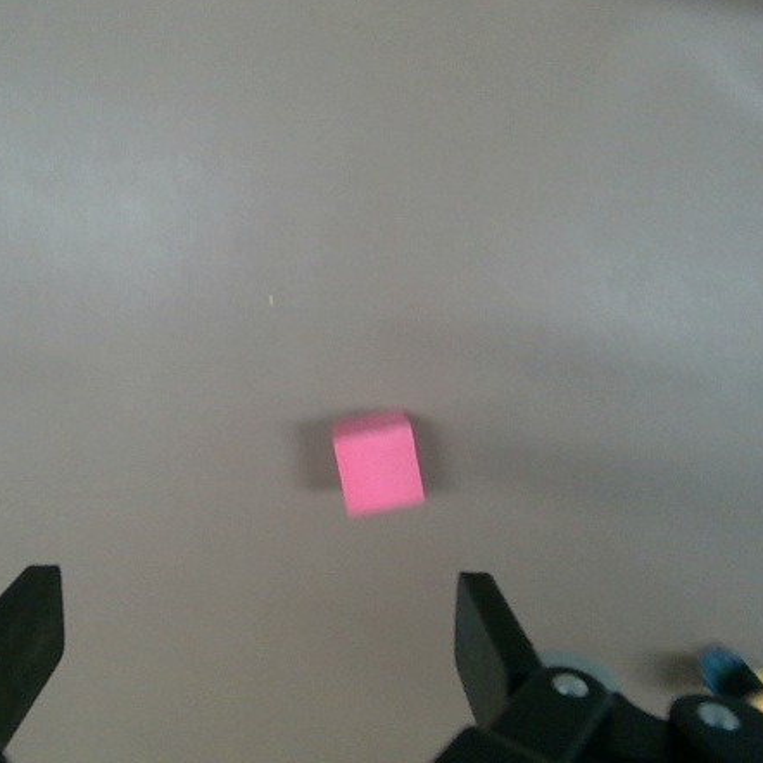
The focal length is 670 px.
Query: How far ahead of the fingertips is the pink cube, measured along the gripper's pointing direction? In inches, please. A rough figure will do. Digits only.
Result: 13
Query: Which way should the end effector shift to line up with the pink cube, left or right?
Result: right
